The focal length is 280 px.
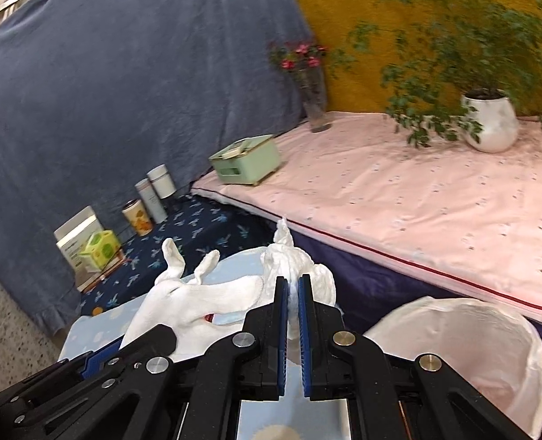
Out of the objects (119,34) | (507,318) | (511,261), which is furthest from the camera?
(119,34)

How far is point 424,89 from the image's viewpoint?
0.499 metres

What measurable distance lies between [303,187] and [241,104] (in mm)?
654

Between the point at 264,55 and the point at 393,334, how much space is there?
3.912 feet

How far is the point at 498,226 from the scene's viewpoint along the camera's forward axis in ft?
1.067

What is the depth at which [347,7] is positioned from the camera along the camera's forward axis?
0.752m

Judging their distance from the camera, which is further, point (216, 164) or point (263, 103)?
point (263, 103)

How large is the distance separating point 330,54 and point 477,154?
0.747m

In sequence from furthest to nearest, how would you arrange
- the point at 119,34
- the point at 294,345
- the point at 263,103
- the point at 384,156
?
the point at 263,103 → the point at 119,34 → the point at 384,156 → the point at 294,345

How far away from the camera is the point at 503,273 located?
0.259 metres

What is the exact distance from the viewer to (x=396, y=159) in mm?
648

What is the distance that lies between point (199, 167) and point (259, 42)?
0.621 m

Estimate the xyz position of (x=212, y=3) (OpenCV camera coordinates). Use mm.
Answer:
(-280, -935, 911)

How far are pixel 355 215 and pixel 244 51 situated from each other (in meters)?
0.955

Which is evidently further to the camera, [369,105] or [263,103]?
[263,103]

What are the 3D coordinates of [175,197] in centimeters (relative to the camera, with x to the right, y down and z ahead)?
(-41.7, -9.5, 115.6)

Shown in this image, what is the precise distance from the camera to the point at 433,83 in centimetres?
50.8

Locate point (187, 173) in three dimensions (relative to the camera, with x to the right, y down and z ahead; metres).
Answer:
(-0.362, -0.200, 1.154)

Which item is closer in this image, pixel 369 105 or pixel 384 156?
pixel 384 156

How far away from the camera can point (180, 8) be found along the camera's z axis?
0.869 metres

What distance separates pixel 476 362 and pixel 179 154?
1183 millimetres

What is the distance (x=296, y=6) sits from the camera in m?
0.886

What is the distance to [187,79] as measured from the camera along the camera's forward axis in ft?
3.293
